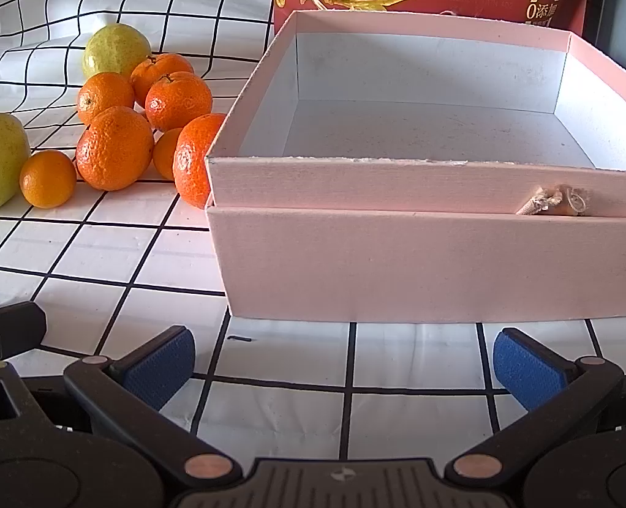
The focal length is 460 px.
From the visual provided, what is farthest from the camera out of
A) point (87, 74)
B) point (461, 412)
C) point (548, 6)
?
point (87, 74)

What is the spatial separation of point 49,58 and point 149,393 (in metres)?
0.394

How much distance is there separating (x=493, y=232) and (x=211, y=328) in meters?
0.105

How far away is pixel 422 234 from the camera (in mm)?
135

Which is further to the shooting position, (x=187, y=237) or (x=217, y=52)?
(x=217, y=52)

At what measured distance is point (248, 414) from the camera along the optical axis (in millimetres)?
141

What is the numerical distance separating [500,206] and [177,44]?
34.5 centimetres

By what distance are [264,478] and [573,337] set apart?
5.66 inches

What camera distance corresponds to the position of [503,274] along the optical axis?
0.474 ft

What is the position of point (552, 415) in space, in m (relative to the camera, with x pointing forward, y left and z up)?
(0.066, -0.039, -0.028)

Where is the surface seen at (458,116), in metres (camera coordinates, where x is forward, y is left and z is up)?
(0.285, -0.097, 0.091)

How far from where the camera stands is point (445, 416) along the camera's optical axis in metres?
0.136

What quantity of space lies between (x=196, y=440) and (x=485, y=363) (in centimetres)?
11.5

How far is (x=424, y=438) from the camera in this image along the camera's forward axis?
0.131 meters

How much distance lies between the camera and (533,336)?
0.511 feet

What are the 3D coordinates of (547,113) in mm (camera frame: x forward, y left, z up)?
(291, -170, 101)

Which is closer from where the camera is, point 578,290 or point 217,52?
point 578,290

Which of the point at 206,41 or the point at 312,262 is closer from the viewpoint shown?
the point at 312,262

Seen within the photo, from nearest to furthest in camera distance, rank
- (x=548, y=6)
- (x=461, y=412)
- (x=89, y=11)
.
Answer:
1. (x=461, y=412)
2. (x=548, y=6)
3. (x=89, y=11)

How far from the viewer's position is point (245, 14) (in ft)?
1.214

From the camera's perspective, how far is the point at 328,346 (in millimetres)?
160

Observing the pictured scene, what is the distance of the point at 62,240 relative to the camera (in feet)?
0.687

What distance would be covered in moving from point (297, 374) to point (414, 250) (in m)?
0.057
